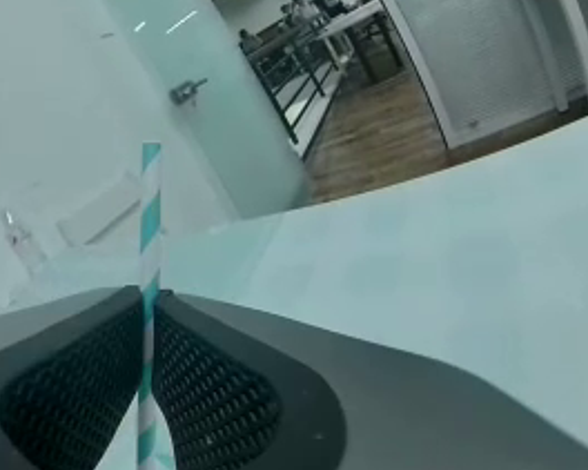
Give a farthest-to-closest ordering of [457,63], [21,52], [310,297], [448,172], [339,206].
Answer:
1. [457,63]
2. [21,52]
3. [339,206]
4. [448,172]
5. [310,297]

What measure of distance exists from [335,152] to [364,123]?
390mm

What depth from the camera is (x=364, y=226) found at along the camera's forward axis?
1.438ft

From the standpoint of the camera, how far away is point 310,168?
8.462 ft

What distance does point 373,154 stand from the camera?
228.5cm

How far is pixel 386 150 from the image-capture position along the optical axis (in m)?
2.242

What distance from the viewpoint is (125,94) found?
42.98 inches

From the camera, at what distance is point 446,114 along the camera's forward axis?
5.771 feet

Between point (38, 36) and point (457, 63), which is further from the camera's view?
point (457, 63)

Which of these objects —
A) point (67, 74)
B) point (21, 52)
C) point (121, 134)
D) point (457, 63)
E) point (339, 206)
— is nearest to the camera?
point (339, 206)

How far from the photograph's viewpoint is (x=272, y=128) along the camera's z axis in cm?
192.3

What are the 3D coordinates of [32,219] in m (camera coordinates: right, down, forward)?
(-0.718, 0.004, 0.778)

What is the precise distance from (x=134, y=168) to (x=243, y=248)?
808mm

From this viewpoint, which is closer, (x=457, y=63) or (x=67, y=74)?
(x=67, y=74)

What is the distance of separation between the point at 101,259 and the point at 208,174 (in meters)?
0.827

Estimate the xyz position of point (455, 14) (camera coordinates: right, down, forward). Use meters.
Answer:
(0.845, -0.934, 1.435)

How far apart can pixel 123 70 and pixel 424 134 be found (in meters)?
1.819

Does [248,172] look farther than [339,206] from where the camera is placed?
Yes

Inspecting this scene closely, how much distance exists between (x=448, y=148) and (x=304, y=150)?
45.73 inches

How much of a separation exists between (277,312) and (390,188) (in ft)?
0.715

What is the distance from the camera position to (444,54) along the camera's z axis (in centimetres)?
156.9

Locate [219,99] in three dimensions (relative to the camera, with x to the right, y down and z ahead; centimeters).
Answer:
(-33.3, -64.5, 153.0)

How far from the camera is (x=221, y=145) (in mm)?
1491
